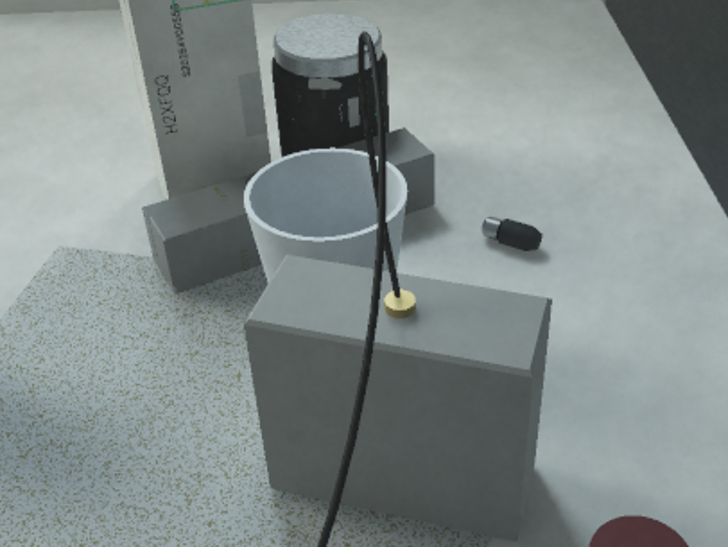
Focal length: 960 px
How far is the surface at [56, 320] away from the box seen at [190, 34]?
196 millimeters
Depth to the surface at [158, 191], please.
719 millimeters
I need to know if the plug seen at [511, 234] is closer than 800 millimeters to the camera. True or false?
True
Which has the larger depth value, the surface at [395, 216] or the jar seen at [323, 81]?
The jar seen at [323, 81]
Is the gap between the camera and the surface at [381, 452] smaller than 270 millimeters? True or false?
False
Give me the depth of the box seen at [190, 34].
607 millimeters
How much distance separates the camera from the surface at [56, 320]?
611 millimeters
